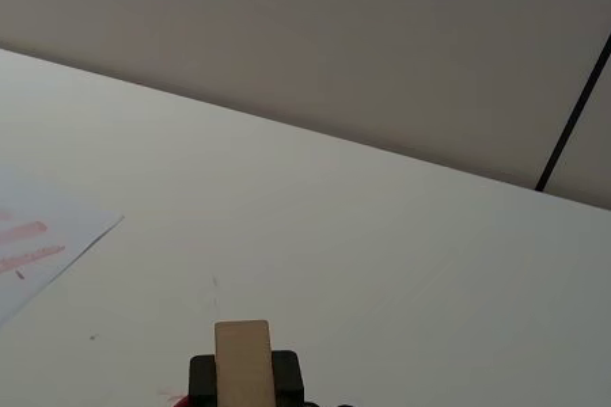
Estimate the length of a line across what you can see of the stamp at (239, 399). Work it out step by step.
True size ≈ 1.6 cm
Opposite edges: (217, 401), (274, 398)
Size in the image = √((274 - 217)² + (401 - 398)²) = 57 px
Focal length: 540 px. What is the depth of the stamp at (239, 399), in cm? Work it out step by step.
Distance = focal length · true size / size in the image = 540 · 1.6 / 57 = 15.2 cm
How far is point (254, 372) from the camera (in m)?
0.158
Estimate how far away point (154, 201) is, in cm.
32.0
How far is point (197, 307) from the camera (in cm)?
26.0
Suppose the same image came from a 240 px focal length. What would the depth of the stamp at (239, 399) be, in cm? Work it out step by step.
Distance = focal length · true size / size in the image = 240 · 1.6 / 57 = 6.7 cm
